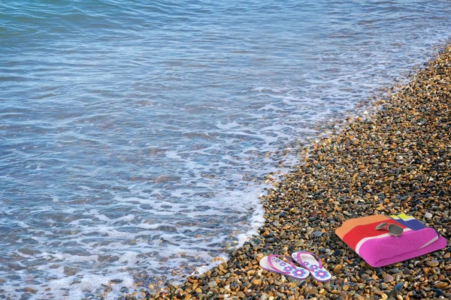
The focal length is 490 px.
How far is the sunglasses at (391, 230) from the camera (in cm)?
421.9
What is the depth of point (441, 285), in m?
3.660
